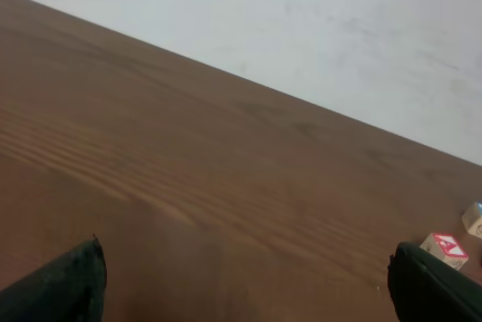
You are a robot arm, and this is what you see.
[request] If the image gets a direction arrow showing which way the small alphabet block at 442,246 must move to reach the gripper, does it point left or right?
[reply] Left.
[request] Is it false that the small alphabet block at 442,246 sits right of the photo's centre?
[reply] No.
